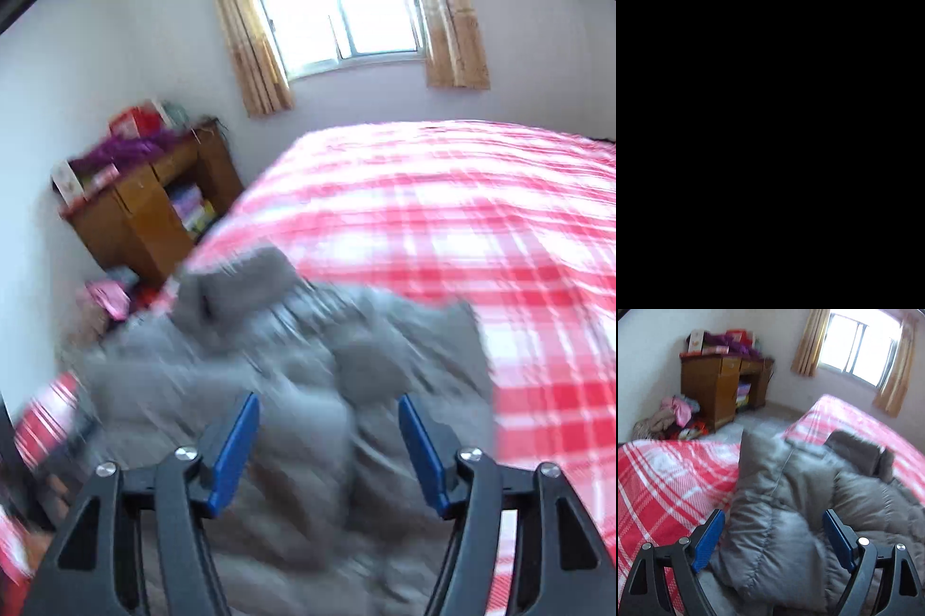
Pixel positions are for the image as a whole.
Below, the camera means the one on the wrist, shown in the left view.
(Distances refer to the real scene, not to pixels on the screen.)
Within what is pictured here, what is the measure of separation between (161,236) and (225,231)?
1.102 metres

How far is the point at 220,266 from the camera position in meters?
0.332

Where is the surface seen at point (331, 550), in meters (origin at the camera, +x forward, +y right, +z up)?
(0.140, 0.013, -0.158)

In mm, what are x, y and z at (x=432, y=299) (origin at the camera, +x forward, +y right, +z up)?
(280, 129, 10)

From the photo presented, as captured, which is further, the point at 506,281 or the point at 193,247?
the point at 193,247

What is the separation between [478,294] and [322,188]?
1.321 feet

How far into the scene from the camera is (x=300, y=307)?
0.298 metres

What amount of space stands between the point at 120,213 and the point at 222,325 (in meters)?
1.276

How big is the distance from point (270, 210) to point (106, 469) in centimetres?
53.7

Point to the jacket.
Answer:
(286, 370)

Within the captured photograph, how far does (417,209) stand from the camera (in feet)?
1.355

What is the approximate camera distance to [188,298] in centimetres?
33.2

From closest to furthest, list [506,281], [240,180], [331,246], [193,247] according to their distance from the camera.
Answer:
[506,281]
[331,246]
[193,247]
[240,180]

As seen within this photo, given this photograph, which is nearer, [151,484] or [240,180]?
[151,484]

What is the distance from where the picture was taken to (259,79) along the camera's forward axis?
4.628ft

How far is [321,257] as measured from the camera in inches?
15.02

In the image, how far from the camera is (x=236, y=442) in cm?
8.7

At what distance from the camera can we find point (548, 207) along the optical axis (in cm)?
34.5
